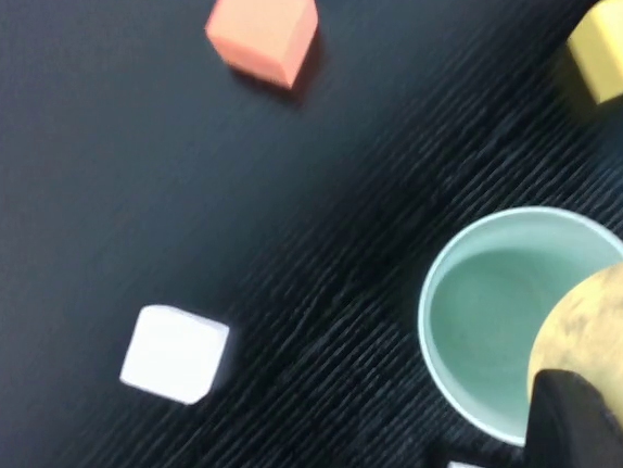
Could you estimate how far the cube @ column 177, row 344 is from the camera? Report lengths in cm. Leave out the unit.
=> 29.4
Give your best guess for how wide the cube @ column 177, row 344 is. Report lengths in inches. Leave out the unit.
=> 1.6
